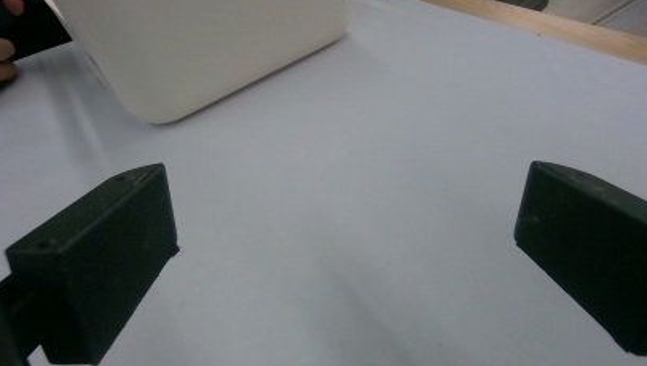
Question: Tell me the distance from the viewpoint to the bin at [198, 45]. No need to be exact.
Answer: Estimated at 27 cm.

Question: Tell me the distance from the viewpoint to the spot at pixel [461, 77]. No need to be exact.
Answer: Estimated at 31 cm.

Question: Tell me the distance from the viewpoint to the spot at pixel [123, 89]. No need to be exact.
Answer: Estimated at 27 cm.

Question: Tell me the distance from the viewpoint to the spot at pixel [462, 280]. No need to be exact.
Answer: Estimated at 18 cm.

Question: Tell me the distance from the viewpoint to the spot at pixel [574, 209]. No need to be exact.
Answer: Estimated at 7 cm.

